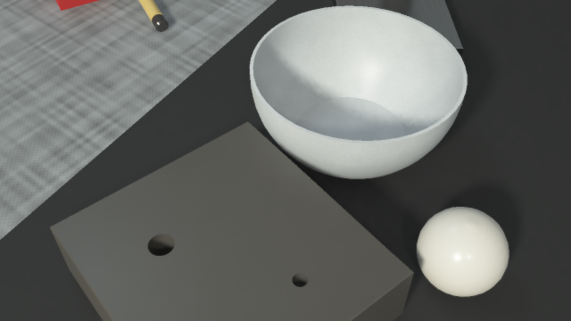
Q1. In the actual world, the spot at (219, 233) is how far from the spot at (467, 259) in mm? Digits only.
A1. 89

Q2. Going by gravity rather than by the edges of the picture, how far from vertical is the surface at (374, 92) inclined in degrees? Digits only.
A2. 45

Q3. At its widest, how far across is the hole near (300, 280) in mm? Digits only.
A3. 5

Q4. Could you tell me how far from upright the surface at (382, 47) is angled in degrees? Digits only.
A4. 20

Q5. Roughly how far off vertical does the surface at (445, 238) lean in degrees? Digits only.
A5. 53

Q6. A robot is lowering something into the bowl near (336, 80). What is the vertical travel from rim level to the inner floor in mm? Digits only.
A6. 41

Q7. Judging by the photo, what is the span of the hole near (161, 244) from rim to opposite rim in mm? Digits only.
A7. 10

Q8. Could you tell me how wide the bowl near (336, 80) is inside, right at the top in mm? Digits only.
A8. 90

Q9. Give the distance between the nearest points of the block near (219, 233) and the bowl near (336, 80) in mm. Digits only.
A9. 3

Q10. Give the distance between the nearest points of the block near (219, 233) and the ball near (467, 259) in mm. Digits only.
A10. 11

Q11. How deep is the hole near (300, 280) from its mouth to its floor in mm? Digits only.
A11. 7

